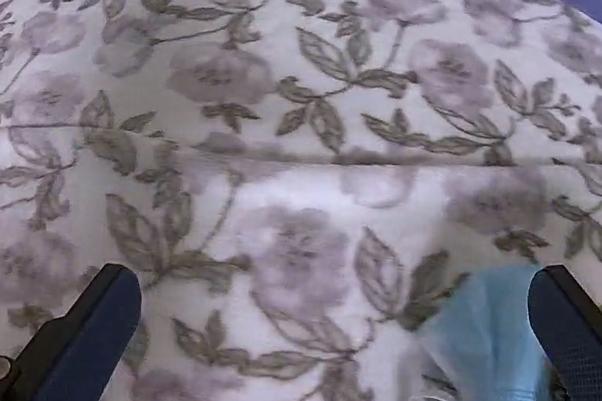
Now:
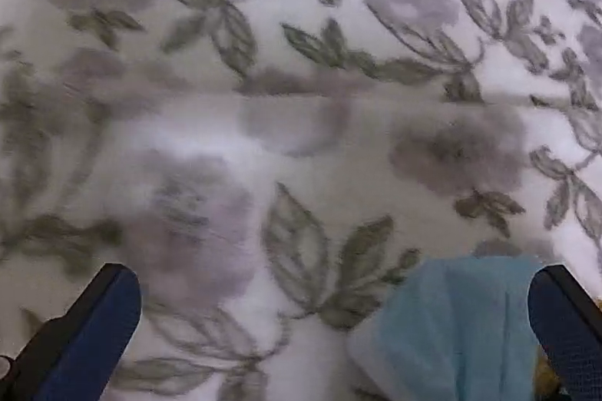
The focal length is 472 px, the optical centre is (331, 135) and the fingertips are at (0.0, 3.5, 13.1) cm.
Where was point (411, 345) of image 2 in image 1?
[460, 331]
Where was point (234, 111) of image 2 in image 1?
[331, 176]
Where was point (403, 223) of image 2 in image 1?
[456, 254]
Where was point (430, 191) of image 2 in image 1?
[475, 231]
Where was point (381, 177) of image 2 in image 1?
[438, 222]
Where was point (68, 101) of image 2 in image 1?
[207, 169]
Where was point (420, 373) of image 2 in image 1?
[467, 351]
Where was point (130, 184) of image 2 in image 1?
[258, 229]
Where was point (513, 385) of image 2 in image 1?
[531, 349]
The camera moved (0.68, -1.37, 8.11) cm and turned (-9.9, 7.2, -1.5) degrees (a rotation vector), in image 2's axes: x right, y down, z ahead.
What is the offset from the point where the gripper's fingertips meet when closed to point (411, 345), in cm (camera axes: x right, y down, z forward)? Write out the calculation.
Match in image 1: (460, 331)
Lens distortion: noticeable, but triangulation still works here
Without the rotation = (460, 331) rotated by (9.9, -7.2, 1.5) degrees = (389, 240)
Disparity in y = 240 - 345 = -105 px
Pixels from centre = 240 - 135 = 105 px
Depth = (focal length * move down - pixels from centre * move ahead) / disparity = (472 * (-1.37) - 105 * 8.11) / (-105) = (-646.64 - 851.55) / (-105) = -1498.19 / (-105) = 14.3 cm
Right of the camera ≈ 2.6 cm
Down from the camera ≈ 6.9 cm
From the fingertips = (right, down, depth) - fingertips = (2.6, 6.9, 14.3) - (0.0, 3.5, 13.1) = (2.6, 3.4, 1.2) cm
Between the fingers? no
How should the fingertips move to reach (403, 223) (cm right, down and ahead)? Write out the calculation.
Match in image 1: (456, 254)
Lens distortion: too large to triangulate
Estimated depth ≈ 20.3 cm
Right of the camera ≈ 3.2 cm
Down from the camera ≈ 3.9 cm
From the fingertips = (right, down, depth) - fingertips = (3.2, 3.9, 20.3) - (0.0, 3.5, 13.1) = (3.2, 0.4, 7.2) cm
Between the fingers? no
